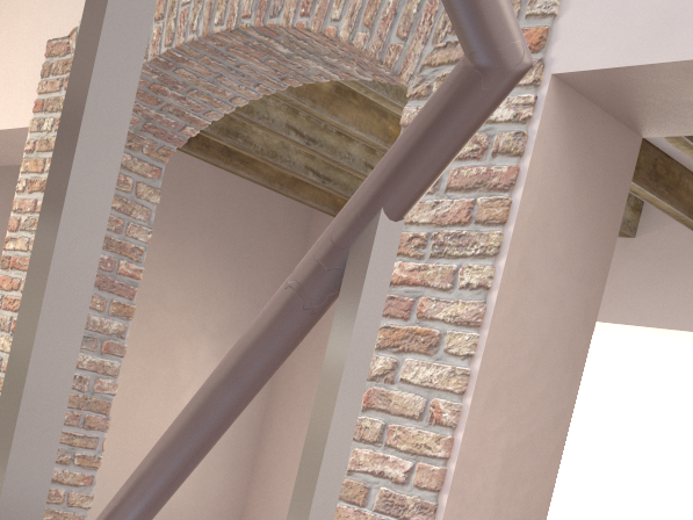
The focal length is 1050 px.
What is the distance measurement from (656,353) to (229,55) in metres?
3.65

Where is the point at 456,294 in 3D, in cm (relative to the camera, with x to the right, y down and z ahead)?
(26, 8, 250)

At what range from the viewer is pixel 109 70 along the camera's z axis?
680 mm

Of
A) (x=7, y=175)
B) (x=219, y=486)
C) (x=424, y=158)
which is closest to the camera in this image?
(x=424, y=158)

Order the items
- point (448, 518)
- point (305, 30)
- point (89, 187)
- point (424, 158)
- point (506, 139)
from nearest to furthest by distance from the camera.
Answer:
point (89, 187) < point (424, 158) < point (448, 518) < point (506, 139) < point (305, 30)

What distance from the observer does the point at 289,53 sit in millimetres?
3620

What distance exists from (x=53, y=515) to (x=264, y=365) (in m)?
3.36

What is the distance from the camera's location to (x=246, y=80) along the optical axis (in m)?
3.92

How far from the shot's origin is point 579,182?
258 cm

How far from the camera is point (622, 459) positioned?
868 centimetres

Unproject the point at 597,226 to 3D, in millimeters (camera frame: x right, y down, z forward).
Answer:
(613, -77, 2634)

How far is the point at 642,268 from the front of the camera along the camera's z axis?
5.63 m

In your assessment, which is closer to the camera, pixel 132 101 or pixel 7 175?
pixel 132 101

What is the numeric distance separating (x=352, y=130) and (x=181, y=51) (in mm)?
1486

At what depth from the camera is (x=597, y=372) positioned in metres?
9.15

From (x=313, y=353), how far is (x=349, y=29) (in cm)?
454

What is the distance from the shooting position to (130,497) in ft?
3.70

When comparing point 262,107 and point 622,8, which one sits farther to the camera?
point 262,107

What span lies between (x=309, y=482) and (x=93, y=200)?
368 mm

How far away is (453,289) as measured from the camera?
2.51 meters

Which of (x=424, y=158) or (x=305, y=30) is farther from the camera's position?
(x=305, y=30)

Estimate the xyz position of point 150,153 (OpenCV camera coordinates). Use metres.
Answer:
(-0.76, -0.39, 4.36)

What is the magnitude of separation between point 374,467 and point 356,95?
289 centimetres
